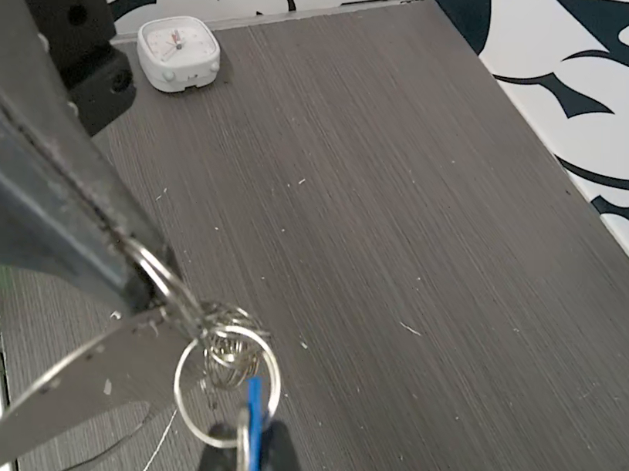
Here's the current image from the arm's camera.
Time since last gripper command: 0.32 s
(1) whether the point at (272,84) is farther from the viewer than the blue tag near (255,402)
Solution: Yes
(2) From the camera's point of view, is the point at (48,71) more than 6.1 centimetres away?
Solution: Yes
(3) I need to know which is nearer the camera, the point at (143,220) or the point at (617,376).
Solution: point at (143,220)
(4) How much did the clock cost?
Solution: I can't tell the clock's price from what I see.
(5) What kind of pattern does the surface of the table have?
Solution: Fine, streaky wood-like grain
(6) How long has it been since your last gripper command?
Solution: 0.32 s
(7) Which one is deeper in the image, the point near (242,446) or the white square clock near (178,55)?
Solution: white square clock
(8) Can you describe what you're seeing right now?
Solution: I see a dark grey-brown wood-grain surface with a small white clock near the far edge, a bunch of metal rings with something blue close to me, and a black-and-white patterned area at the right.
